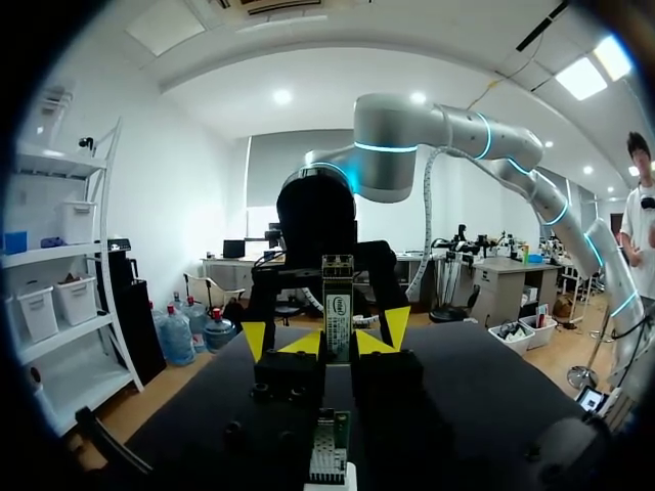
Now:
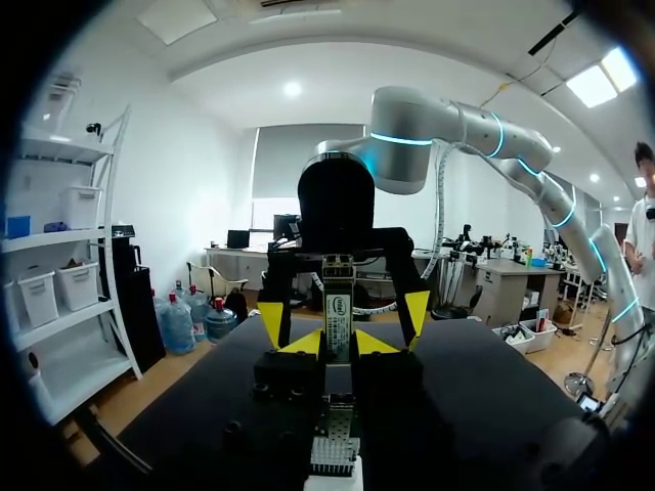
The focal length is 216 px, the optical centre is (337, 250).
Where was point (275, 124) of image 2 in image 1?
[267, 132]
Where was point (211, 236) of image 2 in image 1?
[207, 247]
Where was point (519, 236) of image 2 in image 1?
[515, 233]
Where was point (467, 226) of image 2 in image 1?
[461, 226]
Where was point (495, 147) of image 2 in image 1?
[483, 149]
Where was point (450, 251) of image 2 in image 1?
[446, 251]
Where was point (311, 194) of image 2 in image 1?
[290, 212]
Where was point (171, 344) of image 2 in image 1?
[171, 355]
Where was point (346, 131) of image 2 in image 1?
[338, 136]
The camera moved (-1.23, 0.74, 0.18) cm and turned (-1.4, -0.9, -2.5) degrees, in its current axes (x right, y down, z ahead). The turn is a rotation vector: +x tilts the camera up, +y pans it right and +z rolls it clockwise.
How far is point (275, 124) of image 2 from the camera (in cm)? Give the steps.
Match in image 1: (267, 132)
Lens distortion: too large to triangulate
Depth ≈ 273.4 cm
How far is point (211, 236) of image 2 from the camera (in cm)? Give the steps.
Match in image 1: (207, 247)
Lens distortion: too large to triangulate
Depth ≈ 244.5 cm
